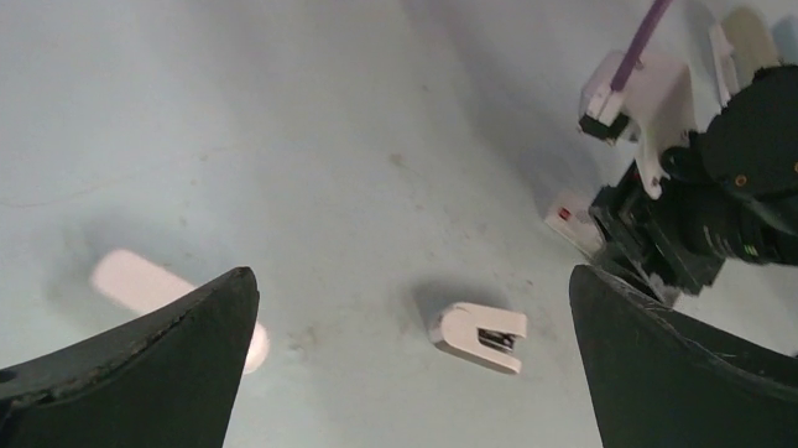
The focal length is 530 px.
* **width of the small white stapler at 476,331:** 38 mm
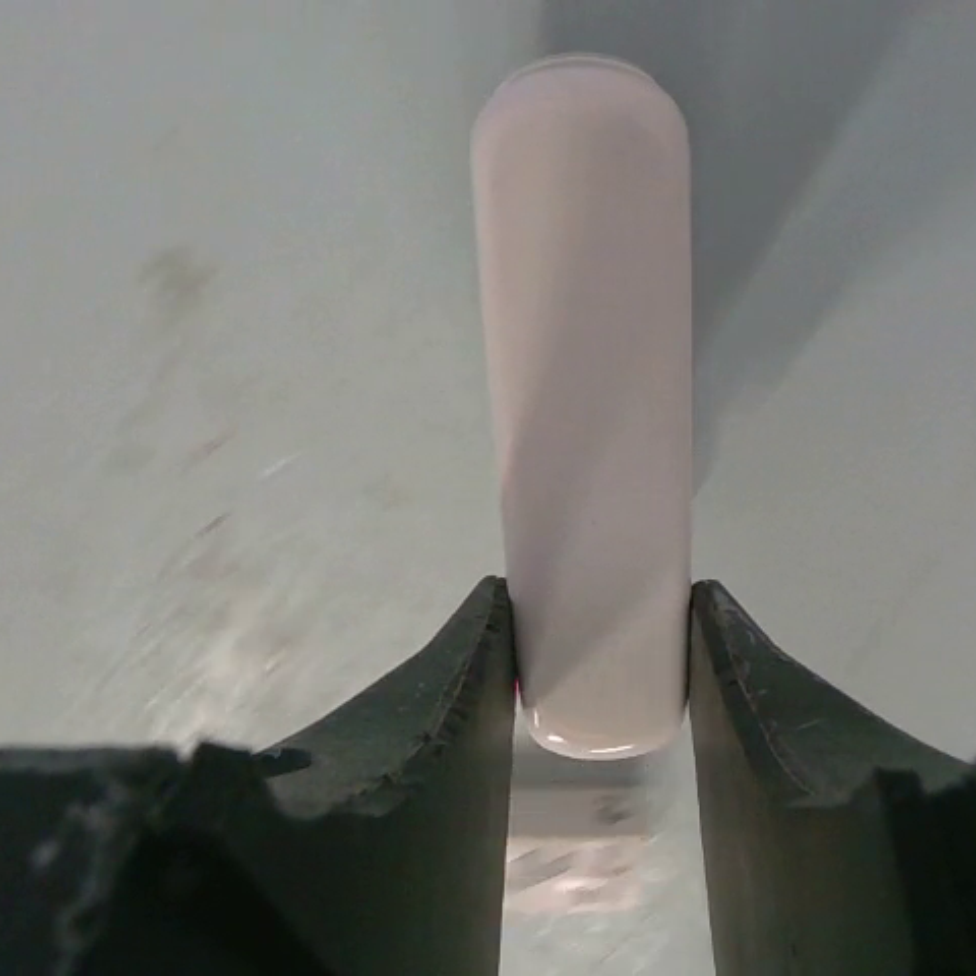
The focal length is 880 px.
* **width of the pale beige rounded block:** 27 mm
